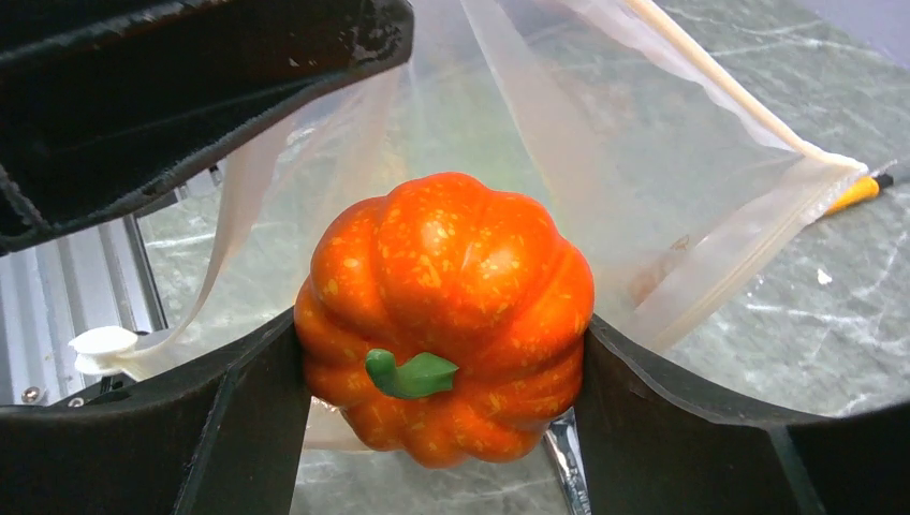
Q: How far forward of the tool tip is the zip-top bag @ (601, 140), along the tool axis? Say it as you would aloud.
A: Two hundred eighty-one millimetres.
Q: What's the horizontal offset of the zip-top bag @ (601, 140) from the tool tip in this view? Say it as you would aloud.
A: Right one hundred thirty-three millimetres.
